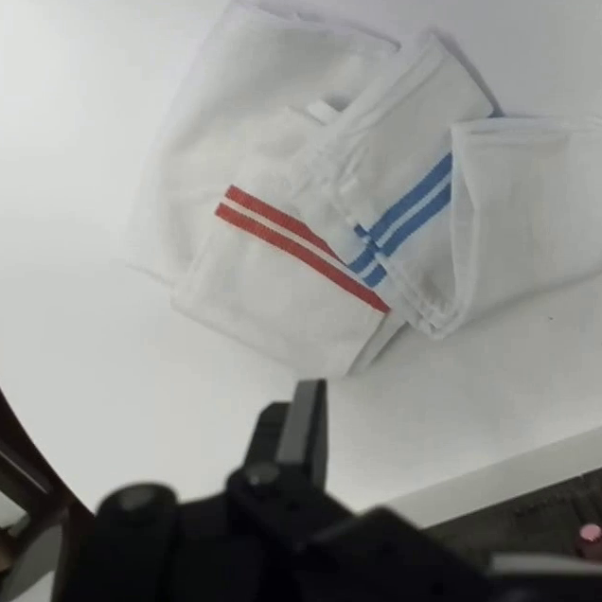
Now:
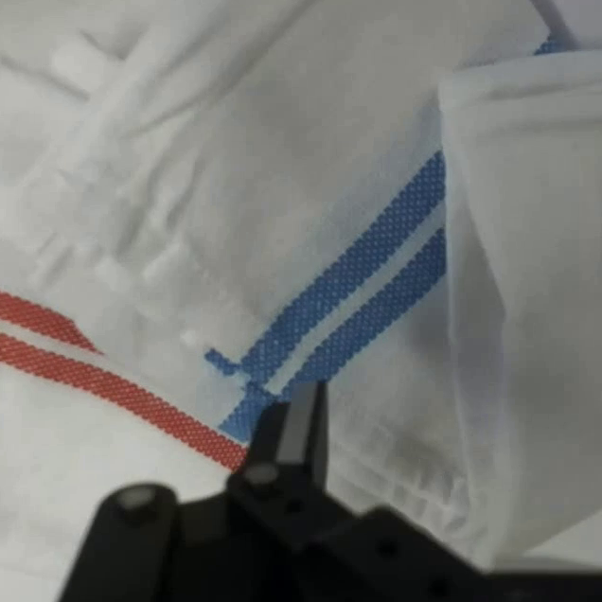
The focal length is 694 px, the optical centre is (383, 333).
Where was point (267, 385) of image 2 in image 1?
[377, 242]
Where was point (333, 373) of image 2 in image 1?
[402, 240]
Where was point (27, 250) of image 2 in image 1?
[284, 182]
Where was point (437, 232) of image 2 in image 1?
[447, 184]
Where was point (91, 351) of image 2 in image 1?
[292, 230]
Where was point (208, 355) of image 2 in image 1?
[356, 227]
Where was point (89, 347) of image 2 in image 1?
[296, 227]
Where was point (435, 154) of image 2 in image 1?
[449, 153]
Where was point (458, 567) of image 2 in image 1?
on the gripper
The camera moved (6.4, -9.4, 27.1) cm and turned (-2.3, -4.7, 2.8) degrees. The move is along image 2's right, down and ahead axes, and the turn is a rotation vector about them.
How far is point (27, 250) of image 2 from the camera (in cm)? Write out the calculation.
Match in image 1: (284, 182)
Lens distortion: small
Corrected for the turn = (284, 182) rotated by (2.3, 4.7, -2.8) degrees = (333, 158)
Shift in x = 333 − 27 = 306 px
Pixels from centre = 333 − 383 = -50 px
Depth = (focal length × move right − pixels from centre × move ahead) / shift = (694 × 6.4 − (-50) × 27.1) / 306 = (4441.6 − (-1355)) / 306 = 5796.6 / 306 = 18.9 cm
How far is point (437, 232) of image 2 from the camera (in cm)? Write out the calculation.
Match in image 1: (447, 184)
Lens distortion: small
Corrected for the turn = (447, 184) rotated by (2.3, 4.7, -2.8) degrees = (498, 148)
Shift in y = 148 − 232 = -84 px
Pixels from centre = 148 − 333 = -185 px
Depth = (focal length × move down − pixels from centre × move ahead) / shift = (694 × (-9.4) − (-185) × 27.1) / (-84) = (-6523.6 − (-5013.5)) / (-84) = -1510.1 / (-84) = 18.0 cm
